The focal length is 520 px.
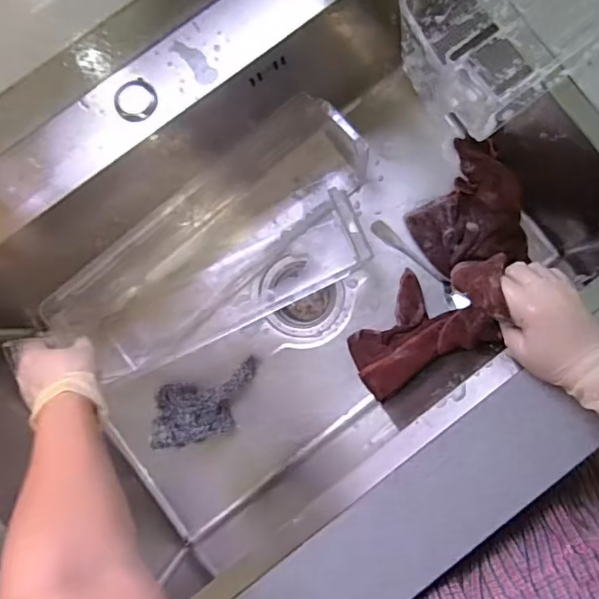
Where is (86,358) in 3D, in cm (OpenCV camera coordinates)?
(-20.5, 5.9, 56.6)

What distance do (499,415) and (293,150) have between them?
1.383 ft

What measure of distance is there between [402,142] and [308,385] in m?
0.35

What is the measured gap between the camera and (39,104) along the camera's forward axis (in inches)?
20.63

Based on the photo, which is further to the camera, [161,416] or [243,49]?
[161,416]

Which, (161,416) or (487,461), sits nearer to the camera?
(487,461)

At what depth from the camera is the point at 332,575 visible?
46.1cm

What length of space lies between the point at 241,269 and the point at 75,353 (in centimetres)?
21.8

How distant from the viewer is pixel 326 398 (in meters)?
0.69

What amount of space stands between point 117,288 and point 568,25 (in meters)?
0.58

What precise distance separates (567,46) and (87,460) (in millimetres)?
549

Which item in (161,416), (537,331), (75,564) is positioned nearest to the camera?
(75,564)

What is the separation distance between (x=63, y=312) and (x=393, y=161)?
444 mm

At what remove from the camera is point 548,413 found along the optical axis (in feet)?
1.43

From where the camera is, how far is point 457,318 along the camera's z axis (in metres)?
0.58

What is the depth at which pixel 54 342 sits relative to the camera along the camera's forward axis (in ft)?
2.02

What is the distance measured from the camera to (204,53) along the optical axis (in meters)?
0.50

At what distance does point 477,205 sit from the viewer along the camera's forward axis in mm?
629

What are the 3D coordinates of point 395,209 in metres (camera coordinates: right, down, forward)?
(0.136, -0.120, 0.677)

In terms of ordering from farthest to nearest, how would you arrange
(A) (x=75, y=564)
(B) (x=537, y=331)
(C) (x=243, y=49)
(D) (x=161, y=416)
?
1. (D) (x=161, y=416)
2. (C) (x=243, y=49)
3. (B) (x=537, y=331)
4. (A) (x=75, y=564)

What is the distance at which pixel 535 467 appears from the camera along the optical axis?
43.8 centimetres

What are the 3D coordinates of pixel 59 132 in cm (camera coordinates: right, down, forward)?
(-21.5, -15.7, 52.3)

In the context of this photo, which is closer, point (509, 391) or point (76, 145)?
point (509, 391)
